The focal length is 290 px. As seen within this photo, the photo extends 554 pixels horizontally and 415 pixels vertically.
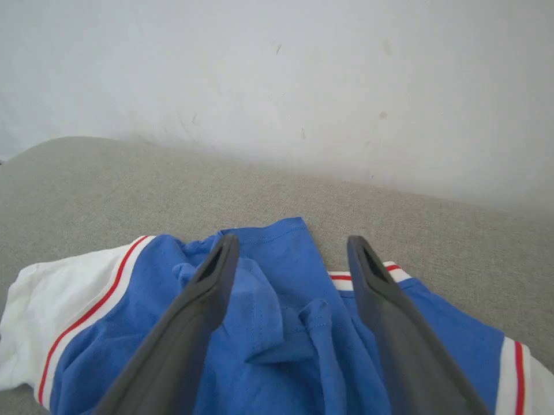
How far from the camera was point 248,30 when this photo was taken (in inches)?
15.37

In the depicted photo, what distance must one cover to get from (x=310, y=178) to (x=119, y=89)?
1.538 feet

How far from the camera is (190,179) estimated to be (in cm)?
39.8

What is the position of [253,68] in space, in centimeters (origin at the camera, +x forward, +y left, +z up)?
(42.8, 3.6, 20.9)

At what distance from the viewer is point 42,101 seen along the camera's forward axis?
2.495 ft

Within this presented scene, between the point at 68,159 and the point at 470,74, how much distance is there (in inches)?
23.41

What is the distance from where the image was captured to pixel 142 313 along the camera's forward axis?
23.5 cm

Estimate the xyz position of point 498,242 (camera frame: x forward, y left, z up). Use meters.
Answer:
(0.267, -0.219, -0.035)

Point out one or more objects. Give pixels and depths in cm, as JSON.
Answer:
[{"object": "pale wall", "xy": [330, 74], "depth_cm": 38.1}, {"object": "garment", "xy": [277, 334], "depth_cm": 17.0}]

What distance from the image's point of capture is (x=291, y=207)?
33.1cm

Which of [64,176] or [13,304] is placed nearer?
[13,304]

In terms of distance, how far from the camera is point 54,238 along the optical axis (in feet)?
1.08

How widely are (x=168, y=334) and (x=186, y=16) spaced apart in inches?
18.79

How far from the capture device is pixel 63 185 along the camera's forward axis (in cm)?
41.7

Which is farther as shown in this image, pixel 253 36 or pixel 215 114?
pixel 215 114

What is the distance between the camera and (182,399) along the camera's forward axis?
63 millimetres

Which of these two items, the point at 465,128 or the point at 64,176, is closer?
the point at 465,128

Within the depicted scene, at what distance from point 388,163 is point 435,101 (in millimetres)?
114
